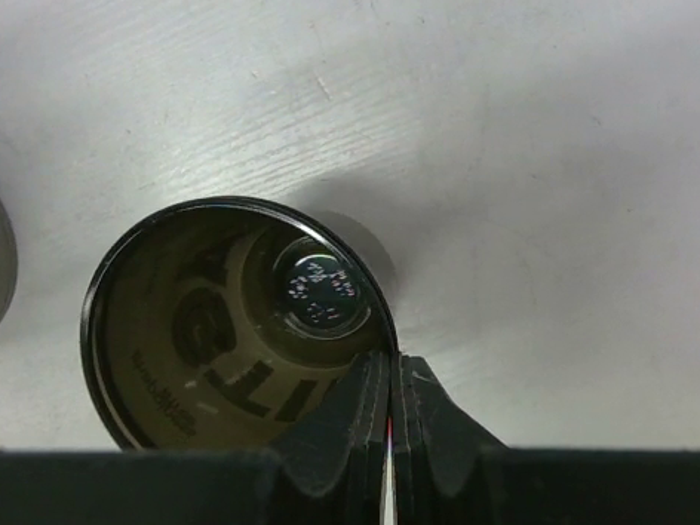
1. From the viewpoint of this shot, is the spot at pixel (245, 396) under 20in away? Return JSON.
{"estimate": true}
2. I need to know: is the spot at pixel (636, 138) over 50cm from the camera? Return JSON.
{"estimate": false}
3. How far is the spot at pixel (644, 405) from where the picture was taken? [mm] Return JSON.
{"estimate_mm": 246}
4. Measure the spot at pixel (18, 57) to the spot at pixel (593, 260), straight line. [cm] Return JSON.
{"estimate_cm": 25.6}
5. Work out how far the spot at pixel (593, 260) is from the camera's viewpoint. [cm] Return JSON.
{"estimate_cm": 23.7}
